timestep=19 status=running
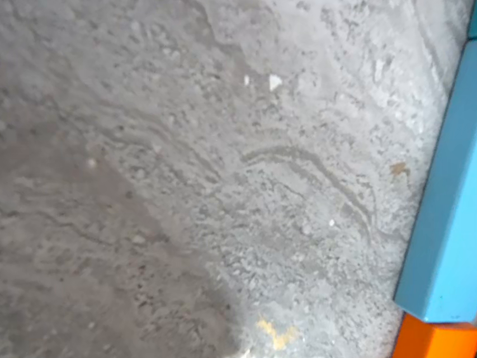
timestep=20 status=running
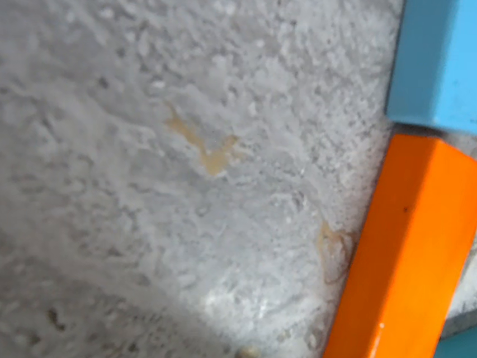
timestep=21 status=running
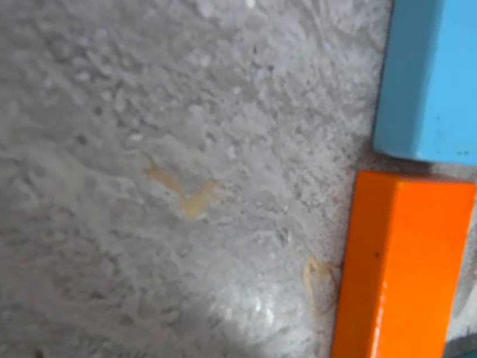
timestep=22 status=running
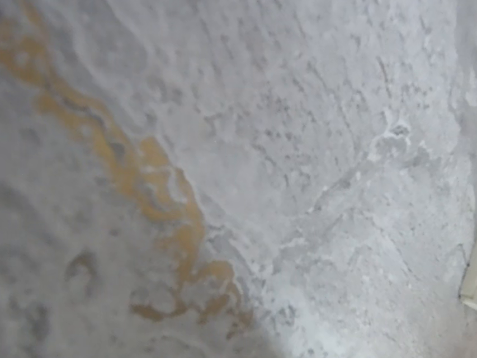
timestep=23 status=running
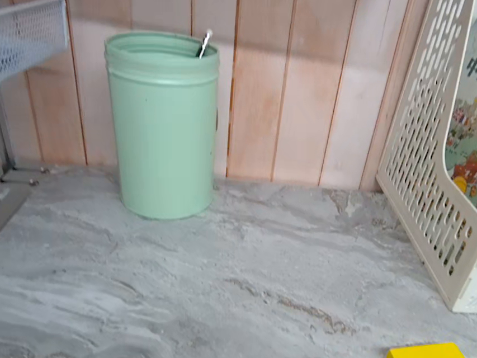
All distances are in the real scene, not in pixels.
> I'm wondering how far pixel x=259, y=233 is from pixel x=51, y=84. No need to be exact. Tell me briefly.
Best guess: 12in.
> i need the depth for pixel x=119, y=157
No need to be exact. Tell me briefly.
Looks like 16in.
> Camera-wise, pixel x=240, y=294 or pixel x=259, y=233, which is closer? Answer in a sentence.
That's pixel x=240, y=294.
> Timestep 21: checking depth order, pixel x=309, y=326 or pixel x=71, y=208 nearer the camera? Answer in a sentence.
Pixel x=71, y=208 is the nearer one.
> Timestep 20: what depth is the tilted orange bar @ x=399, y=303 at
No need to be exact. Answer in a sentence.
It's about 3in away.
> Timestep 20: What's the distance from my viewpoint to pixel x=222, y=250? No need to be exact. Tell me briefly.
Looks like 3in.
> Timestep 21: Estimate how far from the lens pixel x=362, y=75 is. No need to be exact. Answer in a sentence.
Its depth is about 3in.
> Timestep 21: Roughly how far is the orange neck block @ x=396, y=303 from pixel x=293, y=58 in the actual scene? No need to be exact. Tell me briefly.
Straight line: 2in.
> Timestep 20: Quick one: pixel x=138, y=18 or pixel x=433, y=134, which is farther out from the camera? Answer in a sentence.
That would be pixel x=433, y=134.
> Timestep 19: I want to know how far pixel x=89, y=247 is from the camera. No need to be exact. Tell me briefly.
About 3in.
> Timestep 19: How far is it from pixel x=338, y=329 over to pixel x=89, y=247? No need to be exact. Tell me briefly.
Just about 3in.
